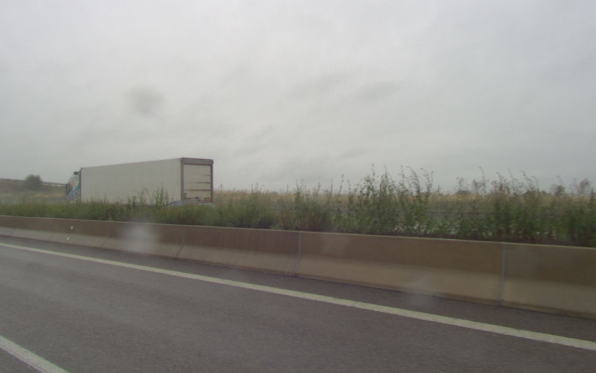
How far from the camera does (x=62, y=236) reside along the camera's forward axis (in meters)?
14.4

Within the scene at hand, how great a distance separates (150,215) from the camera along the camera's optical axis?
13122mm

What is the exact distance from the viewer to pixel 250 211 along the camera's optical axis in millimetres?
10285

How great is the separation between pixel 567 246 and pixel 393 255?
7.79 ft

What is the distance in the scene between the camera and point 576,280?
5730 mm

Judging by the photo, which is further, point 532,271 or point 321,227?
point 321,227

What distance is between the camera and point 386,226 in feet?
27.2

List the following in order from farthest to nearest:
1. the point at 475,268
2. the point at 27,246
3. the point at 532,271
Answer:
1. the point at 27,246
2. the point at 475,268
3. the point at 532,271

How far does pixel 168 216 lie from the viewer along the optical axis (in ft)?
38.6

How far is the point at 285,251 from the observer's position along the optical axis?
8.66 m

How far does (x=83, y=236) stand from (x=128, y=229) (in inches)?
97.4

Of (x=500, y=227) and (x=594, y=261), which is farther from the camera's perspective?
(x=500, y=227)

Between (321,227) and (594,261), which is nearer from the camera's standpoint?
(594,261)

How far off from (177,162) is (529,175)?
2391 cm

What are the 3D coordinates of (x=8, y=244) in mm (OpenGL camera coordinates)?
(-10197, -1976, -15529)

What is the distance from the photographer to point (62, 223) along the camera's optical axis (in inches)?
571

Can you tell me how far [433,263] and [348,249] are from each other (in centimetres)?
150

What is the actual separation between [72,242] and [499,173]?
39.9 feet

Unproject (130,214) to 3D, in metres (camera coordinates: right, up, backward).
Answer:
(-5.06, -0.84, -13.55)

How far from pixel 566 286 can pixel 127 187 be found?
30.7 m

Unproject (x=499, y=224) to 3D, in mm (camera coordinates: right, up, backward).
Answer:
(3075, -573, -7142)

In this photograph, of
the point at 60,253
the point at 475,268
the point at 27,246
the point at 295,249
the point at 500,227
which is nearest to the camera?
the point at 475,268

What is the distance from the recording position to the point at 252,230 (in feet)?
33.0
